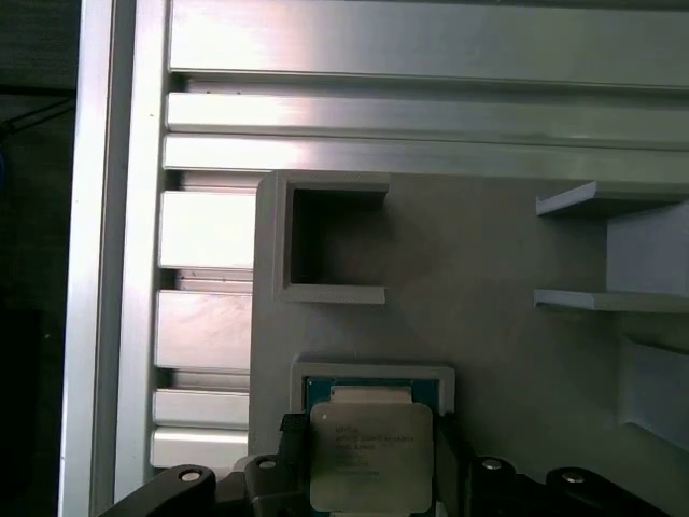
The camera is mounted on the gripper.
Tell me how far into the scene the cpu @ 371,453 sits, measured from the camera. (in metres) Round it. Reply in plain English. The distance between the lens and the cpu @ 371,453 is 0.14 m.
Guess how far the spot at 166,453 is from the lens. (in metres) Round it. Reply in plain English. The camera is separated from the spot at 166,453 by 0.17 m.
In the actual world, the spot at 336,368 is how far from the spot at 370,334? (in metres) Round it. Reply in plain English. The distance separating the spot at 336,368 and the spot at 370,334 is roughly 0.02 m.
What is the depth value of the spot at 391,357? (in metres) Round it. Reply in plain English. The picture puts the spot at 391,357 at a depth of 0.16 m.
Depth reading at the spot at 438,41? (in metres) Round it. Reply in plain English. The spot at 438,41 lies at roughly 0.17 m from the camera.
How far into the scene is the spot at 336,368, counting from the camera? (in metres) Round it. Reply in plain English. The z-distance from the camera to the spot at 336,368 is 0.15 m.
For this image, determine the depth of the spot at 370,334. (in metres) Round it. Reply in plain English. The depth of the spot at 370,334 is 0.16 m.
